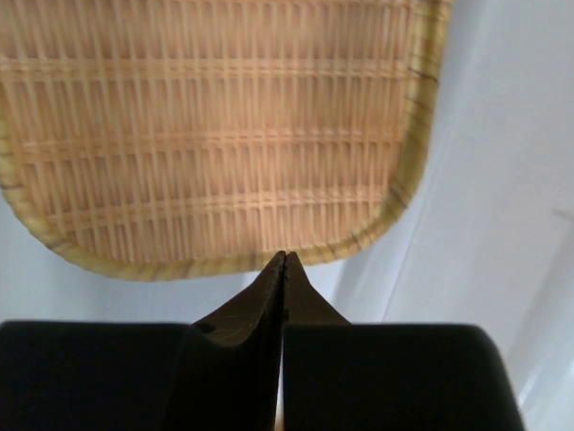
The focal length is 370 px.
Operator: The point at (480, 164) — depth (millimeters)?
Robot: 226 mm
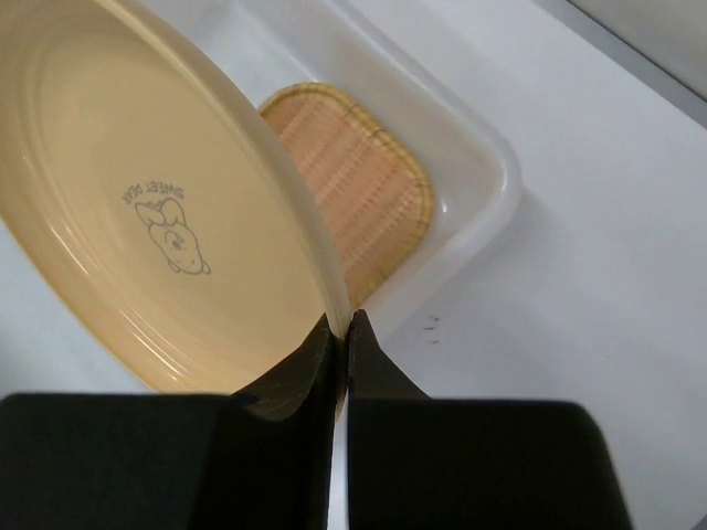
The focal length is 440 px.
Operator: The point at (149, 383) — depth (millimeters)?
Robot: 220 mm
